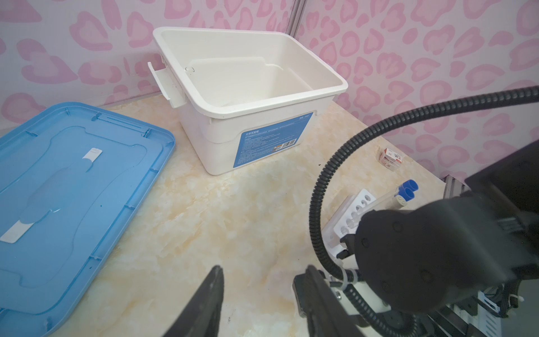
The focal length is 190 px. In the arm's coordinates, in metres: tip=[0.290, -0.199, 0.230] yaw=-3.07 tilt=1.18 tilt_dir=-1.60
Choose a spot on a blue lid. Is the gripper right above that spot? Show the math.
Blue lid: at (79, 197)
Spot straight below the gripper: (221, 317)
Offset right in the picture ≈ -0.241 m
Offset up in the picture ≈ 0.139 m
Picture right, in the arm's axes = (cos(yaw), sin(yaw)) = (cos(-3.07), sin(-3.07)) = (-0.997, -0.072)
Picture up, in the arm's axes = (-sin(yaw), cos(yaw)) = (0.072, -0.997)
Move = offset right · picture right + offset up · picture up = -0.241 · (-0.997, -0.072) + 0.139 · (0.072, -0.997) = (0.250, -0.121) m
Goal = tip + move = (0.290, -0.199) + (0.250, -0.121) = (0.540, -0.320) m
Distance to move = √(0.250² + (-0.121)²) = 0.278 m
Lined up (within 0.02 m)? 0.278 ≥ 0.02, so no
